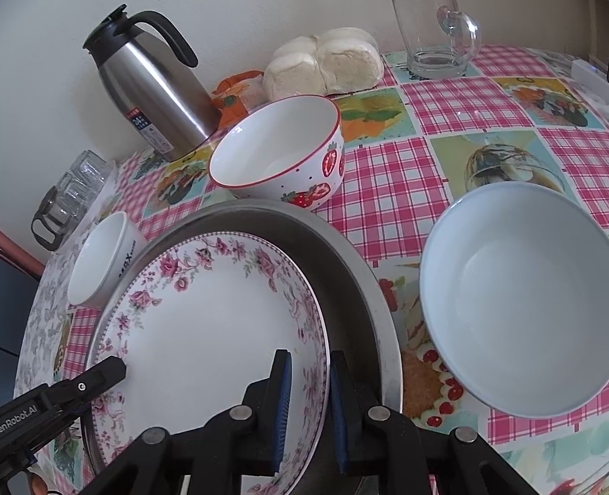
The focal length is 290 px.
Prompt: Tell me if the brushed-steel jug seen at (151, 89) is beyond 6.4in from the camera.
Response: Yes

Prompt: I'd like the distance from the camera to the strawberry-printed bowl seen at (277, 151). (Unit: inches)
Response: The depth is 10.6in.

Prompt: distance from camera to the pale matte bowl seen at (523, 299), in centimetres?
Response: The depth is 11.7cm.

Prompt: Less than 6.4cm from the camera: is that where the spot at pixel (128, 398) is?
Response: No

